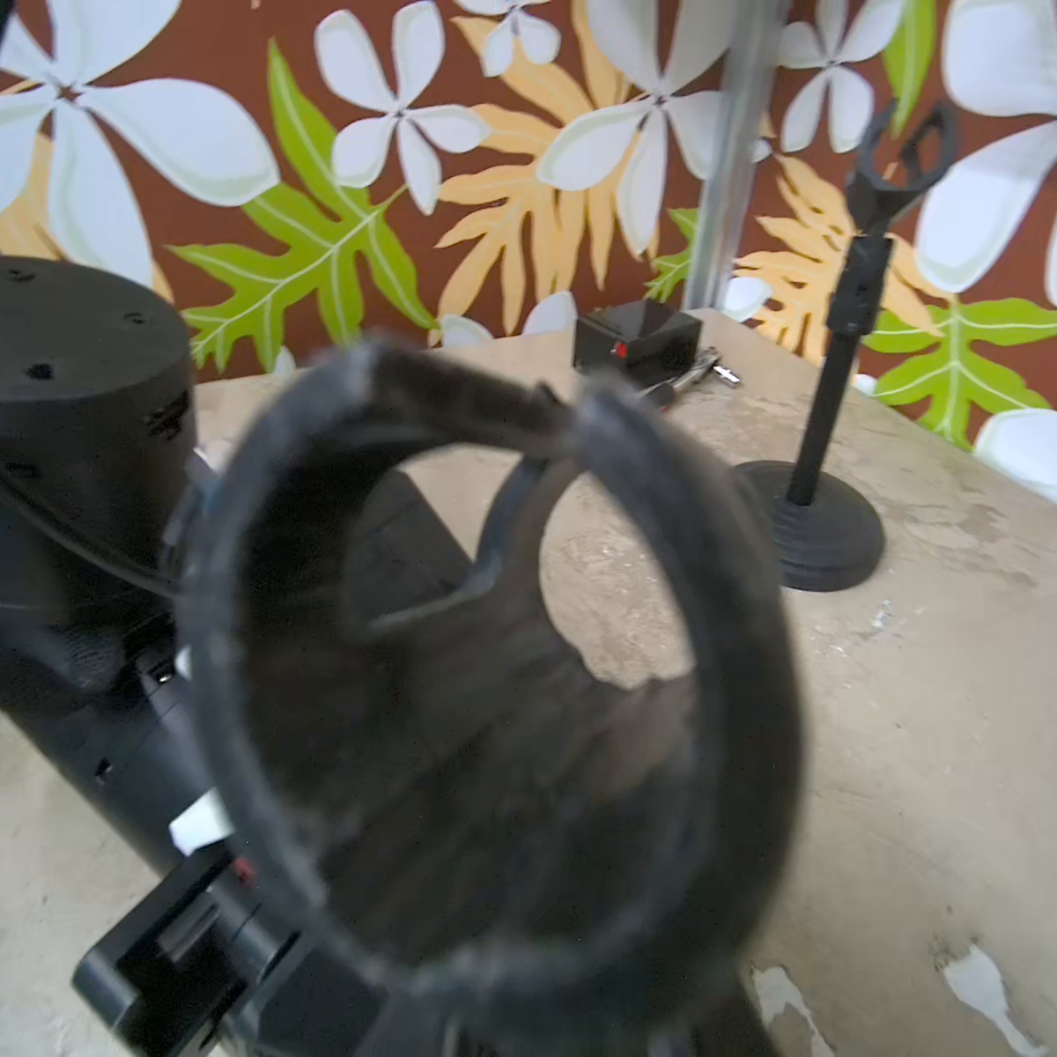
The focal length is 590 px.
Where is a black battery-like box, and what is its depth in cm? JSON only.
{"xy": [640, 339], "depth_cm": 51.1}
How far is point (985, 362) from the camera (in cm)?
50.1
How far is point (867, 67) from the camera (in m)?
0.532
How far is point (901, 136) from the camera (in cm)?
51.9
